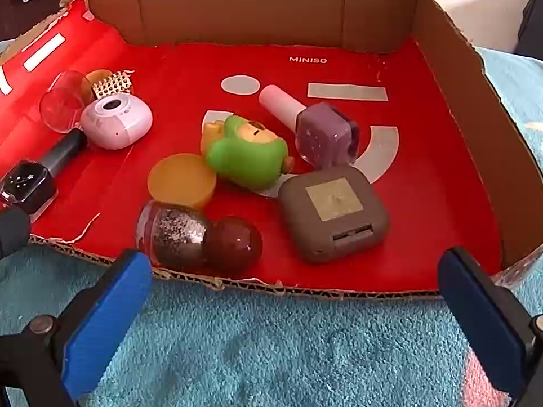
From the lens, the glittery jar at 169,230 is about 14.2 centimetres away.
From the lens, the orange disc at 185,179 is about 17.5 centimetres away.
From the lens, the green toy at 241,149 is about 17.2 centimetres away.
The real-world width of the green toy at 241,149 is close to 3.3 centimetres.
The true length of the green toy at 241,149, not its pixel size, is 4.9 centimetres.
